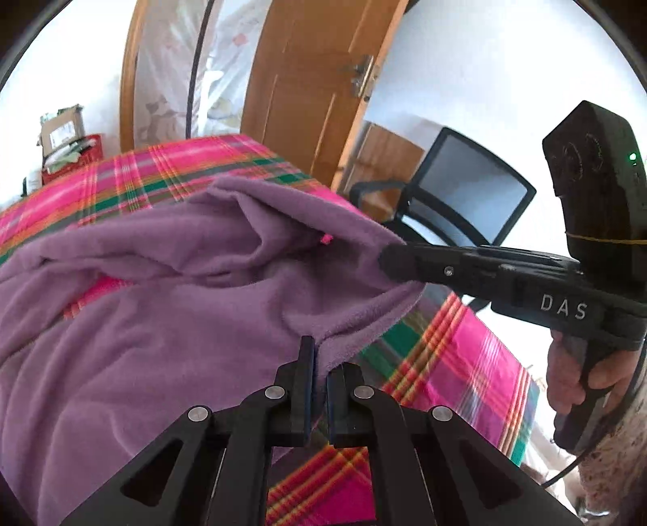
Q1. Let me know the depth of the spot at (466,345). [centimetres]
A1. 24.5

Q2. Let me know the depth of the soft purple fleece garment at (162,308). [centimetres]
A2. 16.4

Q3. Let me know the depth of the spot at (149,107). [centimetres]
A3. 92.9

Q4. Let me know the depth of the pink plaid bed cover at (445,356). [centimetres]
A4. 22.7

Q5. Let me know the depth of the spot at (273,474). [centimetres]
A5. 11.8

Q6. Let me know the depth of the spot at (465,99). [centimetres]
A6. 67.7

